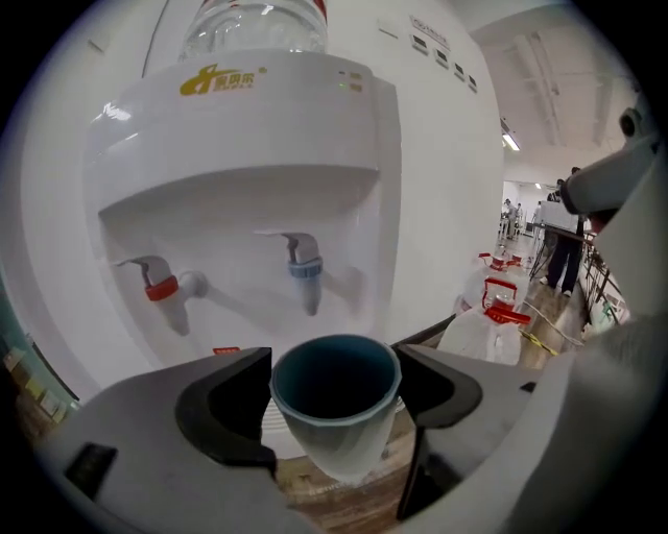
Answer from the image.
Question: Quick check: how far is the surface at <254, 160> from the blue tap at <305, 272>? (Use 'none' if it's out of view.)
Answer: 82 mm

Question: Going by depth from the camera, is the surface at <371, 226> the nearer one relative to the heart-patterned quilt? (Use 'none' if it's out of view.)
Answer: none

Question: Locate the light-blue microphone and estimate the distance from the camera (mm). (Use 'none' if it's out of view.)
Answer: none

